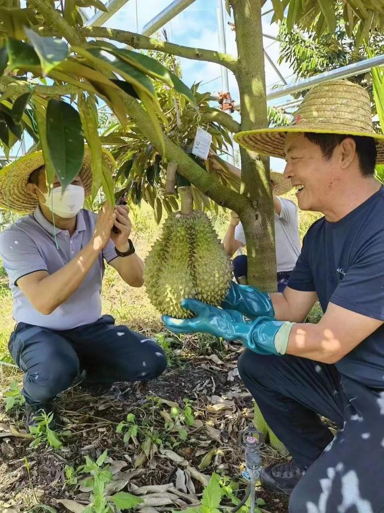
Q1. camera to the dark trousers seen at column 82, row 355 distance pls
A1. Around 231.6 centimetres.

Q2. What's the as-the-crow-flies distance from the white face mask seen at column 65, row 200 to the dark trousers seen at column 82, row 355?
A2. Estimated: 63.9 centimetres.

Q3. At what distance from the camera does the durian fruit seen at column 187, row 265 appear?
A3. Around 168.3 centimetres.

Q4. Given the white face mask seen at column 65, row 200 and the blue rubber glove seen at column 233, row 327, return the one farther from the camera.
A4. I think the white face mask.

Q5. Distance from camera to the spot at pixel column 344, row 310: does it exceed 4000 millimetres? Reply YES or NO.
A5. NO.

